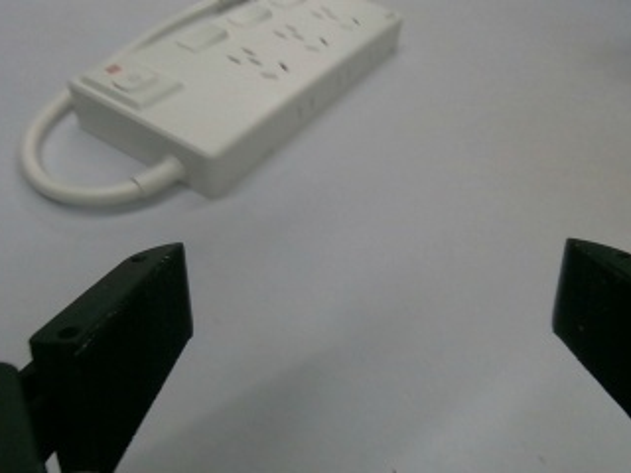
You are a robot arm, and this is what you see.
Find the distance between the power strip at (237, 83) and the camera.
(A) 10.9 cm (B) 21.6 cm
B
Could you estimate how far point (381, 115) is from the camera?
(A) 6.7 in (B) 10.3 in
B
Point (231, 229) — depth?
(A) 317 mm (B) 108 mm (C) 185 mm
C
